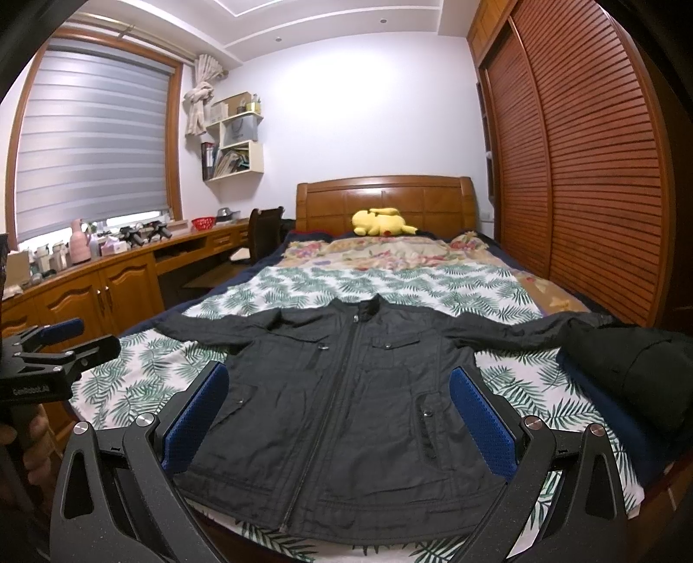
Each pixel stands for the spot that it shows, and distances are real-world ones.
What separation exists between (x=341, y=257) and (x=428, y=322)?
3.287 feet

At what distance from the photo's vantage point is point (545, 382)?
0.370m

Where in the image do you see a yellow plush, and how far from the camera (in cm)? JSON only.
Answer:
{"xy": [381, 222], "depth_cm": 183.1}

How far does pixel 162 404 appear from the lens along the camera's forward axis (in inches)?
14.20

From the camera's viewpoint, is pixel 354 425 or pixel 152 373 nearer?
pixel 354 425

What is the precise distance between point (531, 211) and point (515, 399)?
115.1 centimetres

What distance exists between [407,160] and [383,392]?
6.556ft

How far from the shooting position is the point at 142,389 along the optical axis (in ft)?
1.335

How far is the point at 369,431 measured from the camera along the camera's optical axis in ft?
1.089

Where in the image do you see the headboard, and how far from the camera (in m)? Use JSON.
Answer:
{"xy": [385, 195], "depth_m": 1.975}

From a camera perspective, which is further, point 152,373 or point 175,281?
point 175,281

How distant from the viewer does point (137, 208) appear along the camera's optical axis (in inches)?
58.35

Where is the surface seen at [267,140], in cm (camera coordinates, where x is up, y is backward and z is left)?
(133.7, -211.3, 65.6)

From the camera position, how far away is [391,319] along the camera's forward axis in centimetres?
70.2

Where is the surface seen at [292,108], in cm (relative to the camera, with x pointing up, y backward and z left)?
(160.6, -198.1, 42.0)

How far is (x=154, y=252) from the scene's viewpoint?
127.7 cm

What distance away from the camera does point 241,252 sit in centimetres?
194.4

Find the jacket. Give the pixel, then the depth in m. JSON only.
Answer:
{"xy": [346, 415], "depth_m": 0.370}

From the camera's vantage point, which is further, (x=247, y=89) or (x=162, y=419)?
(x=247, y=89)

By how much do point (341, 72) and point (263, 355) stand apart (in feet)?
7.920

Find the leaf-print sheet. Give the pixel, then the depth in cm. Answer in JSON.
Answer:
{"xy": [432, 276], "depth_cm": 103.7}
